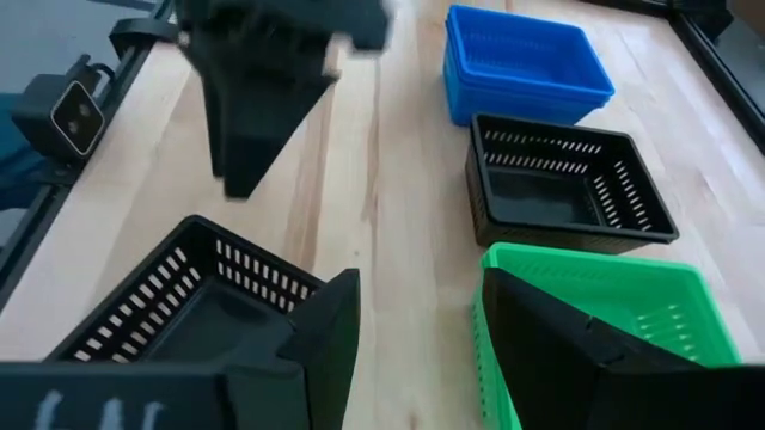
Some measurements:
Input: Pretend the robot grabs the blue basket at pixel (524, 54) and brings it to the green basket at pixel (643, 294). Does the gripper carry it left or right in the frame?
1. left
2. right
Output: 2
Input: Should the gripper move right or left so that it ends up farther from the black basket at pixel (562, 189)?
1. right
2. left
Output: 2
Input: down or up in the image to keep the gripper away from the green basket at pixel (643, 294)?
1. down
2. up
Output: 2
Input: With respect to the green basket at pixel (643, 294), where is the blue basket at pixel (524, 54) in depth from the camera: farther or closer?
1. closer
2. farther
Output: 2
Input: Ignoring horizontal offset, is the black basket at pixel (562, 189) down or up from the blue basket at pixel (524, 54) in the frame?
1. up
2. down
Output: 2
